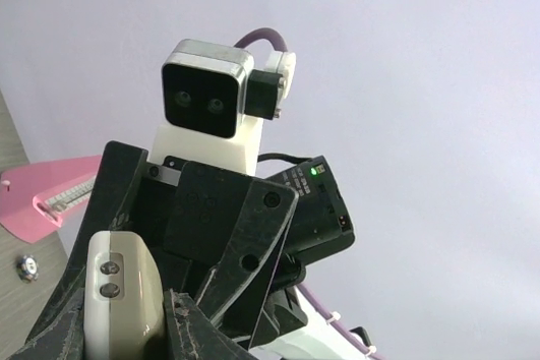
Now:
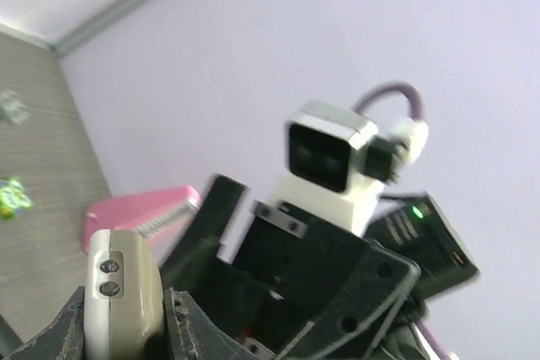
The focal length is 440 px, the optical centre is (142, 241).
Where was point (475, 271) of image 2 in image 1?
moved
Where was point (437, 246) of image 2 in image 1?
moved
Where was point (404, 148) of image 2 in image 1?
moved
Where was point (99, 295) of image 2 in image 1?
moved
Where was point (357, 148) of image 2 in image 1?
moved
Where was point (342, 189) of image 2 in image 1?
moved
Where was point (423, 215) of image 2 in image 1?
moved
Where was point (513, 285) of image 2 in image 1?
[405, 256]
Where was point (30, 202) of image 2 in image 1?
out of view
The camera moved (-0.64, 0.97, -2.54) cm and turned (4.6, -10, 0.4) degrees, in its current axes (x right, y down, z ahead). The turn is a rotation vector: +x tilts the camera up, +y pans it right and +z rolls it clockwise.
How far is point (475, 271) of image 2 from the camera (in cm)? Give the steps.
In image 1: it moved, so can't triangulate
Depth by eye ~ 28.3 cm
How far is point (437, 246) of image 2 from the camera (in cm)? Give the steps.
In image 1: it moved, so can't triangulate
Depth by eye ~ 27.3 cm
